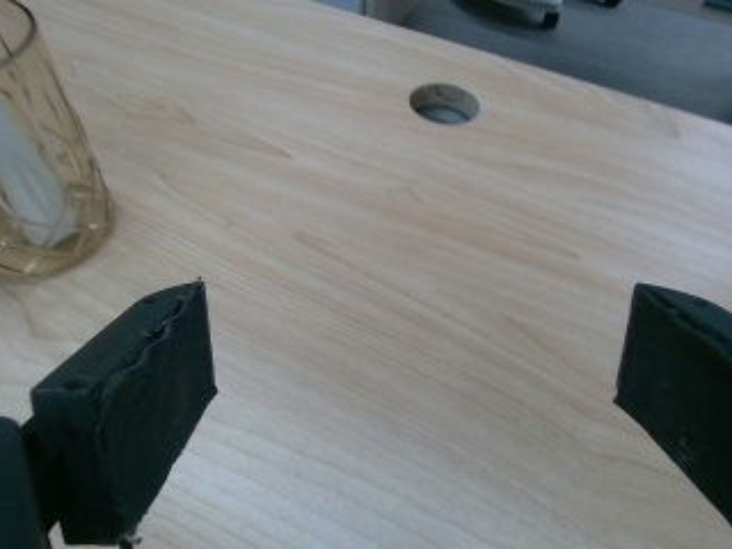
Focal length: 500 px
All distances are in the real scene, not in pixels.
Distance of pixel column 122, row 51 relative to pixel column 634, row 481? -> ~40.9 cm.
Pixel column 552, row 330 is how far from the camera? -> ~23.7 cm.
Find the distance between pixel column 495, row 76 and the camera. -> ~37.2 cm.
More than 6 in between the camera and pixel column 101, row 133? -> Yes.
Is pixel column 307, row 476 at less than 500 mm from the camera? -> Yes.
